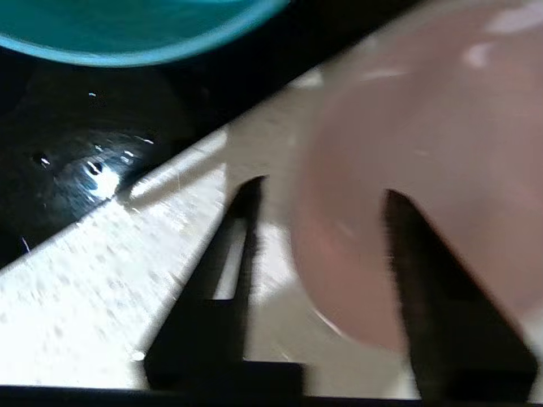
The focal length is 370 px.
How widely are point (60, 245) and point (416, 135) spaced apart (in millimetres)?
152

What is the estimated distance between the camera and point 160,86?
13.8cm

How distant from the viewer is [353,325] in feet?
0.60

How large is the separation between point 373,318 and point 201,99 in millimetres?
129

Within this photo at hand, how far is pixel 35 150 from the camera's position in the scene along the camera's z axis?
0.14m

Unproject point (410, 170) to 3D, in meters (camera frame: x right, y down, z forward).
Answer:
(0.060, -0.014, 0.155)

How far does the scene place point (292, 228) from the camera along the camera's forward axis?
16.1 centimetres

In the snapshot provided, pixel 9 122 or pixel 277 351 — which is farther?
pixel 277 351

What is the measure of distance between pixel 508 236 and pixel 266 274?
114 millimetres

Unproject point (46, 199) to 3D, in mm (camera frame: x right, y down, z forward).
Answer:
(-87, -2, 148)

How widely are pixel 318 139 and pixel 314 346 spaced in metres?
0.10

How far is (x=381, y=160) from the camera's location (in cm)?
15.4

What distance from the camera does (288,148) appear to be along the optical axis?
14.7 centimetres

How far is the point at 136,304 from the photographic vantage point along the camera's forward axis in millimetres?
170

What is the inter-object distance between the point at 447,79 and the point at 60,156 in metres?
0.15

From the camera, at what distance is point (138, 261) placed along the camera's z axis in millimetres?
163

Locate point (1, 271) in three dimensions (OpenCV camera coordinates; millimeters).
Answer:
(-110, 28, 156)

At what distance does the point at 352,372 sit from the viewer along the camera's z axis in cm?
19.4

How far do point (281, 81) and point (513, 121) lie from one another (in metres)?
0.09
